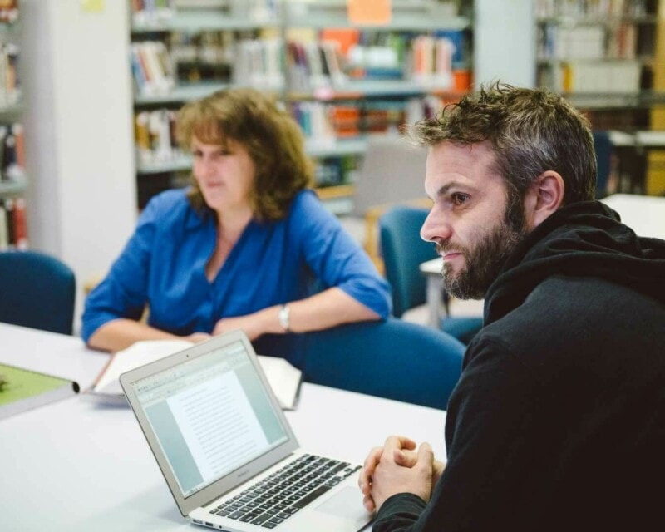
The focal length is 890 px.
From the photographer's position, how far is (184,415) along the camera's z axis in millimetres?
1415

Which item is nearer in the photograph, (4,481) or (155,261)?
(4,481)

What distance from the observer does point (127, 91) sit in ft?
14.8

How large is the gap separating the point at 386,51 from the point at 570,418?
5.61m

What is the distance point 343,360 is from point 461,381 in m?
1.09

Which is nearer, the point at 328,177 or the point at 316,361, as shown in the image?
the point at 316,361

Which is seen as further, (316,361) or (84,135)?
(84,135)

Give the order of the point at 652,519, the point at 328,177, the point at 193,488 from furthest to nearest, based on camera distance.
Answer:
the point at 328,177 > the point at 193,488 > the point at 652,519

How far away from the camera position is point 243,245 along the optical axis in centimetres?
239

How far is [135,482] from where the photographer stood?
1.48m

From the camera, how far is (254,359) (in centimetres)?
161

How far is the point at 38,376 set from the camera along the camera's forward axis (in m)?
1.93

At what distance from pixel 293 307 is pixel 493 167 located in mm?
1110

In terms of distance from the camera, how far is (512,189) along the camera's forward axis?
1.18 meters

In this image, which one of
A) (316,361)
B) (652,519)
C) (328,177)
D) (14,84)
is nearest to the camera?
(652,519)

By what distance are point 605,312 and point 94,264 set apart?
151 inches

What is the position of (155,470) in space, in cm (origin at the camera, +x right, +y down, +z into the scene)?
(-30, 35, 152)

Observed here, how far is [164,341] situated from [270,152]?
2.06 ft

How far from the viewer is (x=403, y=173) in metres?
5.44

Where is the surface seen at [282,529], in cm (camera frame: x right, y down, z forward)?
(-7, 38, 128)

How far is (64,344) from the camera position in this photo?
2.29 metres

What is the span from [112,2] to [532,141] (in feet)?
11.9

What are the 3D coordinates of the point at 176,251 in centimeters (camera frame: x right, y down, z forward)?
(-43, -4, 243)
